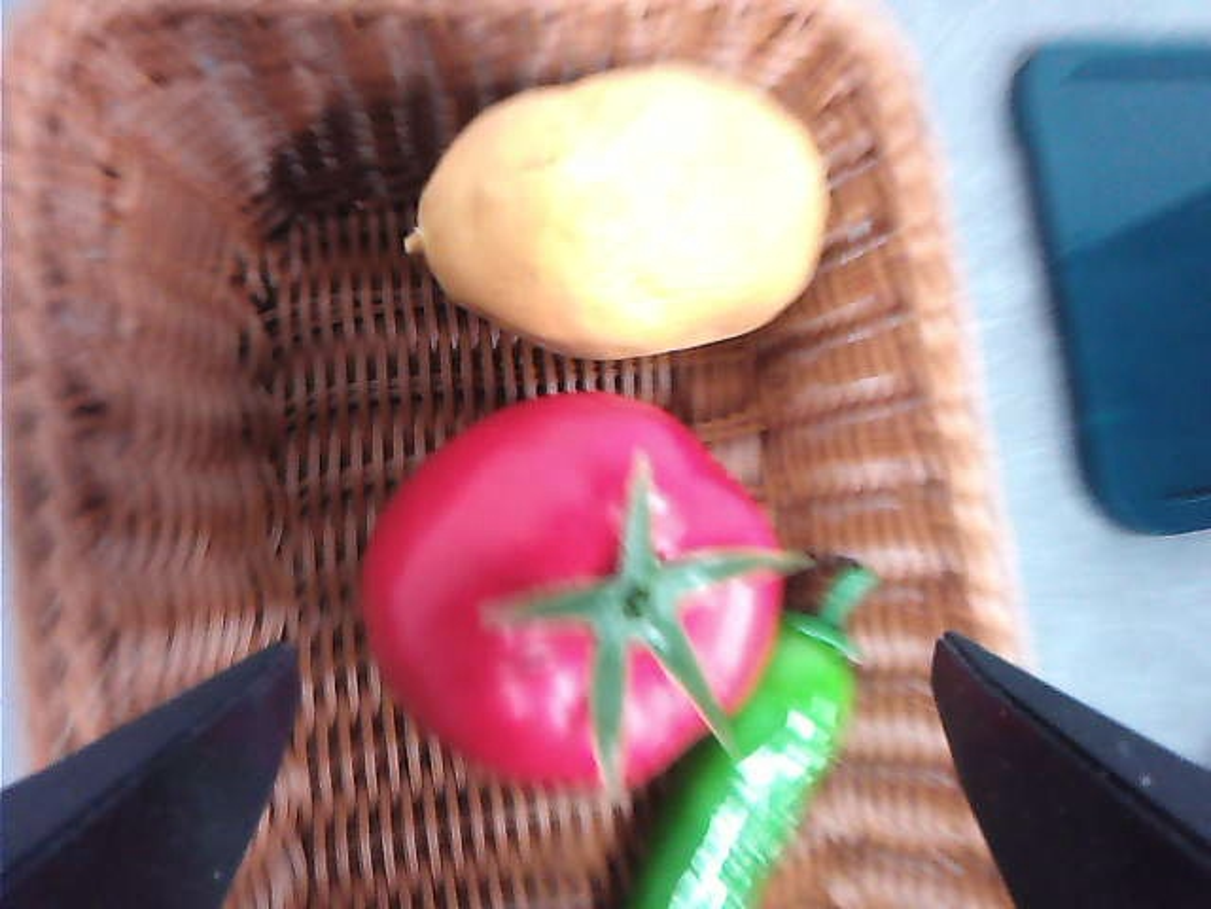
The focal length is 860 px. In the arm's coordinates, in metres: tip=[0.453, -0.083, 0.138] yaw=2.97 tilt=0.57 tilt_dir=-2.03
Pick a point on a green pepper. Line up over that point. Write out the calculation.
Green pepper: at (757, 767)
Spot straight below the gripper: (597, 653)
Gap right in the image ~ 0.043 m
Gap up in the image ~ -0.027 m
Image right, in the arm's axes = (cos(yaw), sin(yaw)) = (cos(2.97), sin(2.97)) = (-0.985, 0.171)
Image up, in the arm's axes = (-sin(yaw), cos(yaw)) = (-0.171, -0.985)
Move = gap right * image right + gap up * image up = 0.043 * (-0.985, 0.171) + (-0.027) * (-0.171, -0.985) = (-0.038, 0.034) m
Goal = tip + move = (0.453, -0.083) + (-0.038, 0.034) = (0.415, -0.049) m
Distance to move = sqrt((-0.038)**2 + 0.034**2) = 0.051 m
Lined up already (within 0.02 m)? 0.051 >= 0.02, so no
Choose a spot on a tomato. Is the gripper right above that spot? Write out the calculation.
Tomato: at (559, 589)
Spot straight below the gripper: (597, 653)
Gap right in the image ~ -0.007 m
Gap up in the image ~ 0.011 m
Image right, in the arm's axes = (cos(yaw), sin(yaw)) = (cos(2.97), sin(2.97)) = (-0.985, 0.171)
Image up, in the arm's axes = (-sin(yaw), cos(yaw)) = (-0.171, -0.985)
Move = gap right * image right + gap up * image up = -0.007 * (-0.985, 0.171) + 0.011 * (-0.171, -0.985) = (0.005, -0.012) m
Goal = tip + move = (0.453, -0.083) + (0.005, -0.012) = (0.458, -0.095) m
Distance to move = sqrt(0.005**2 + (-0.012)**2) = 0.013 m
Lined up (within 0.02 m)? 0.013 < 0.02, so yes
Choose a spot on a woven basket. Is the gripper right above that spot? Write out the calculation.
Woven basket: at (173, 379)
Spot straight below the gripper: (597, 653)
Gap right in the image ~ -0.086 m
Gap up in the image ~ 0.057 m
Image right, in the arm's axes = (cos(yaw), sin(yaw)) = (cos(2.97), sin(2.97)) = (-0.985, 0.171)
Image up, in the arm's axes = (-sin(yaw), cos(yaw)) = (-0.171, -0.985)
Move = gap right * image right + gap up * image up = -0.086 * (-0.985, 0.171) + 0.057 * (-0.171, -0.985) = (0.075, -0.071) m
Goal = tip + move = (0.453, -0.083) + (0.075, -0.071) = (0.528, -0.154) m
Distance to move = sqrt(0.075**2 + (-0.071)**2) = 0.103 m
Lined up (within 0.02 m)? 0.103 >= 0.02, so no
